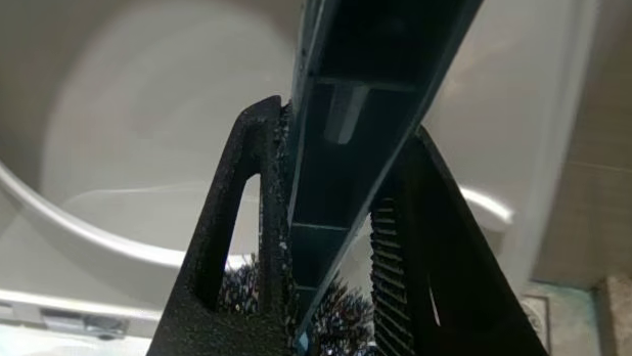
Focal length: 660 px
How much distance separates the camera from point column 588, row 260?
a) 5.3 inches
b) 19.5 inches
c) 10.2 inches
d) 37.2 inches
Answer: d) 37.2 inches
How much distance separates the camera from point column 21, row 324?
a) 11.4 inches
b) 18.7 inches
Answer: b) 18.7 inches
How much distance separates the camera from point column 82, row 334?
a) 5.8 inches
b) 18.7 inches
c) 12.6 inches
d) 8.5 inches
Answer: b) 18.7 inches
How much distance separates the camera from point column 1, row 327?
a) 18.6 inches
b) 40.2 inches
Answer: a) 18.6 inches
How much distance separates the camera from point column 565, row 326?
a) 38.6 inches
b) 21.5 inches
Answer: a) 38.6 inches
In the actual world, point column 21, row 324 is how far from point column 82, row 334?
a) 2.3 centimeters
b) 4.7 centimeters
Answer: b) 4.7 centimeters
